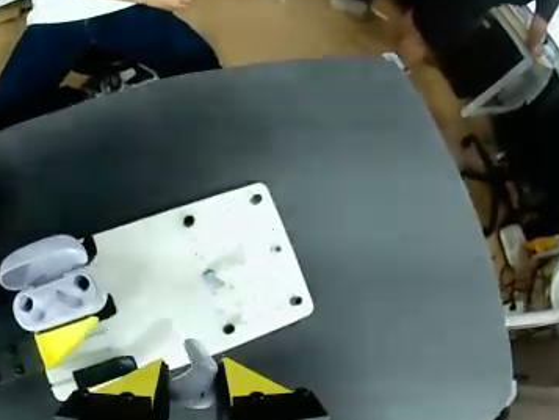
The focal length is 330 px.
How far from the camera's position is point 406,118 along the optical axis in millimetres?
529

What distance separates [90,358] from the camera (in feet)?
0.875

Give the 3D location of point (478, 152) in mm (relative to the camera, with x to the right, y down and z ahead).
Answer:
(1313, -393, 1858)

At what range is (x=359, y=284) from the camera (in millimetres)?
398

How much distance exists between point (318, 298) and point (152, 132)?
0.278 m

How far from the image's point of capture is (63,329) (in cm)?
13.7

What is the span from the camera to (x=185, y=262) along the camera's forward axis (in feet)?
1.085

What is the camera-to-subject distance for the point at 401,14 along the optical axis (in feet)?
6.866

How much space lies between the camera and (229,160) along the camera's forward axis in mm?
392

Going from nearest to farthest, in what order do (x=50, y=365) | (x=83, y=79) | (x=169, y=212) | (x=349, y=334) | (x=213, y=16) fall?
(x=50, y=365) → (x=169, y=212) → (x=349, y=334) → (x=83, y=79) → (x=213, y=16)

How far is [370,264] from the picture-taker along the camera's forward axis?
1.349 ft

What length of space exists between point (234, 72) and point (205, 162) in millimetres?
153

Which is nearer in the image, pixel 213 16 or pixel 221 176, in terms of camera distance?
pixel 221 176

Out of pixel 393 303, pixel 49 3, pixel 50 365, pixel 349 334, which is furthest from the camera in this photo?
pixel 49 3

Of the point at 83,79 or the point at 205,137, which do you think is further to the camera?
the point at 83,79

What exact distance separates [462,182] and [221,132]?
42.7cm

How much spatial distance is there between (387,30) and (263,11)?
0.881m

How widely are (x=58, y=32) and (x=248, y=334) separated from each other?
89.3 cm

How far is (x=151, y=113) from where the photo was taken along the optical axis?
38.1 cm

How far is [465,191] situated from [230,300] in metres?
0.455

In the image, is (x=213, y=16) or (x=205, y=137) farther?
(x=213, y=16)

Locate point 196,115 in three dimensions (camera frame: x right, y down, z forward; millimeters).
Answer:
(-100, -122, 399)

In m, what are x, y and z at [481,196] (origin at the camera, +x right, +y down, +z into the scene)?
(1.271, -0.115, 1.788)
